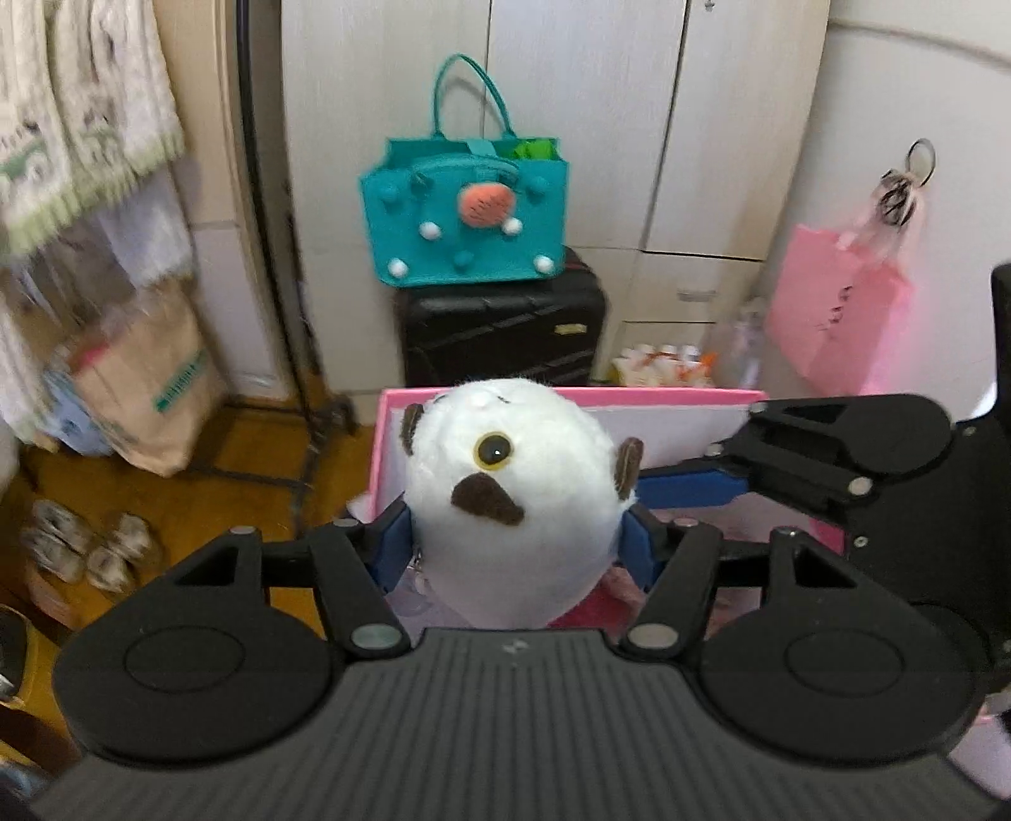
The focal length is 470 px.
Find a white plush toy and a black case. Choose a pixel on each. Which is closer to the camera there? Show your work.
White plush toy: pixel (517, 497), depth ~ 12.2 cm
Black case: pixel (538, 329), depth ~ 77.4 cm
Depths: 12.2 < 77.4
Answer: white plush toy
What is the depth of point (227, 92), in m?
0.667
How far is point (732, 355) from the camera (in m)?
1.056
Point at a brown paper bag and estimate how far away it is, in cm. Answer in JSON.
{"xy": [152, 389], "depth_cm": 75.0}
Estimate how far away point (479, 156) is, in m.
0.594
